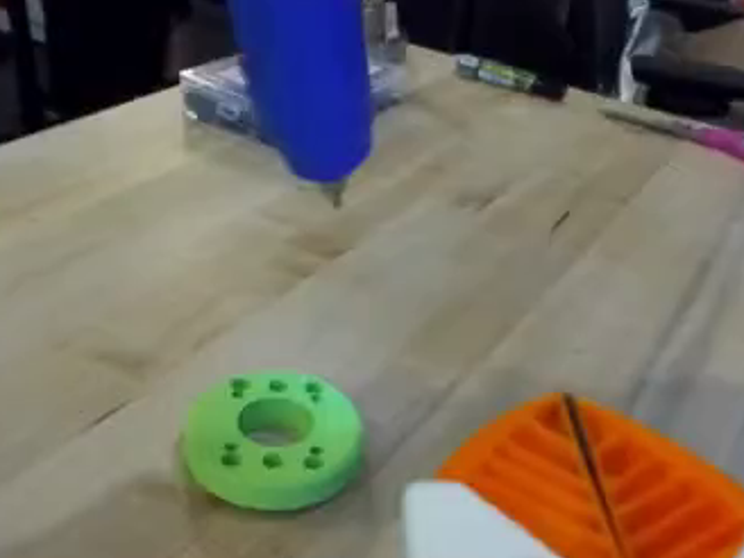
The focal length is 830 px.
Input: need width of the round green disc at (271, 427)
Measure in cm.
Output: 8.5cm
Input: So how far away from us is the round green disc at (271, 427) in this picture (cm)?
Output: 42.9cm
